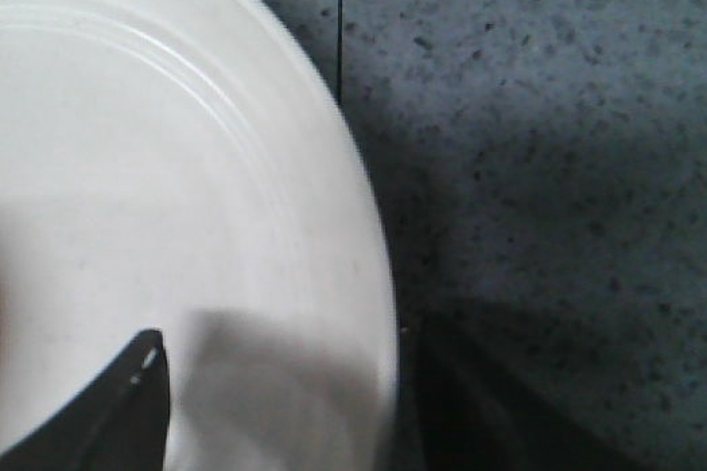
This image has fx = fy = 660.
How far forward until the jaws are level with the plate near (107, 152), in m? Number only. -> 0.049
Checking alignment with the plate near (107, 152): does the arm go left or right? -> left
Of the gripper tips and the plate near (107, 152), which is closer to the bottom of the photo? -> the gripper tips
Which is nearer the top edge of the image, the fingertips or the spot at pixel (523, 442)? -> the fingertips
